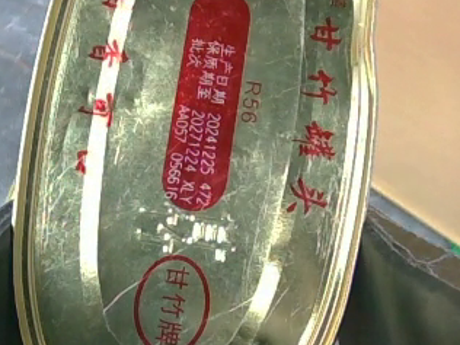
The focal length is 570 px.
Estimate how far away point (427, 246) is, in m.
0.103
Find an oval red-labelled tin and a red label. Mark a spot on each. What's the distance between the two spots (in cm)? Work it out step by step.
Oval red-labelled tin: at (173, 291), depth ≈ 11.1 cm
Red label: at (200, 146), depth ≈ 11.6 cm
Offset in the image plane ≈ 2.9 cm
Depth offset = 11.6 - 11.1 = 0.5 cm
Straight-line distance = √(offset in the image plane² + depth offset²) = √(2.9² + 0.5²) = 2.9 cm
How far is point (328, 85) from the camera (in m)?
0.118
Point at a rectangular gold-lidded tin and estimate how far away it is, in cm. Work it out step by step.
Position in the image: (192, 178)
Edges: (29, 103), (371, 150)
Span in pixels = √((371 - 29)² + (150 - 103)²) = 345 px
True span ≈ 7.0 cm
Depth = focal length × true span / span in pixels = 570 × 7.0 / 345 = 11.6 cm
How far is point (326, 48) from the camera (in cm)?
11.9
